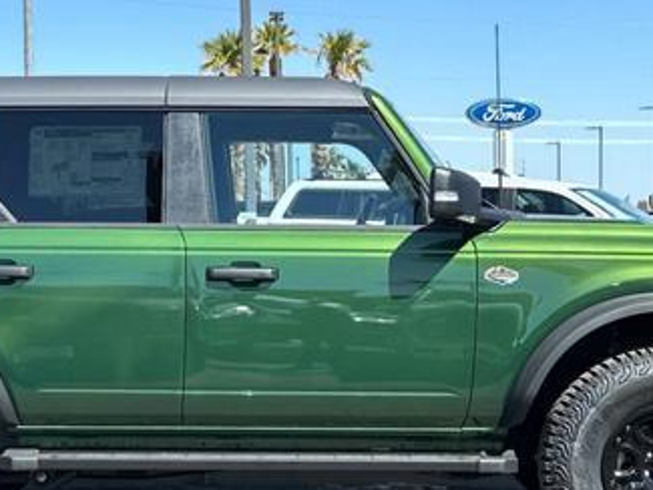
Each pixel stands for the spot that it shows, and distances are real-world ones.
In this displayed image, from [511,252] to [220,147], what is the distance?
1343 millimetres

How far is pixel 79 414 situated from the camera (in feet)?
16.4

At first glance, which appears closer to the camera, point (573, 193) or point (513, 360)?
point (513, 360)

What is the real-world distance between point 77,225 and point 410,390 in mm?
1593

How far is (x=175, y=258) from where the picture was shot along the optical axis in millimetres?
4983

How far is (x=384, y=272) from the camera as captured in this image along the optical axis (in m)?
5.02

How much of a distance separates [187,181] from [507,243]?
4.59 feet

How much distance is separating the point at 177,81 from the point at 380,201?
105 centimetres

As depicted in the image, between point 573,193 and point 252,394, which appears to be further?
point 573,193

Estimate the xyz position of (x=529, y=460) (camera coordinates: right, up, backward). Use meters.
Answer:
(0.96, -1.03, -5.65)

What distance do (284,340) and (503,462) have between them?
1077 mm

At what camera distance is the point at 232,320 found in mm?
4966

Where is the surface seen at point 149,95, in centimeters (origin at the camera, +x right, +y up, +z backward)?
(-78, 66, -522)

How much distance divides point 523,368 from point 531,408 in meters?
0.29

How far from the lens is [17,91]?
5.21 meters

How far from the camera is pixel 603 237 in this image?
202 inches

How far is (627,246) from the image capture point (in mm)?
5123

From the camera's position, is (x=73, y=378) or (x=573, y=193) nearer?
(x=73, y=378)

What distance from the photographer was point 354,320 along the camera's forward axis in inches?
197

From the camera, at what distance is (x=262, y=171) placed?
534 cm

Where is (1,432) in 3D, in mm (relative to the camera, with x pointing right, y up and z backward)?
(-1426, -822, -5066)
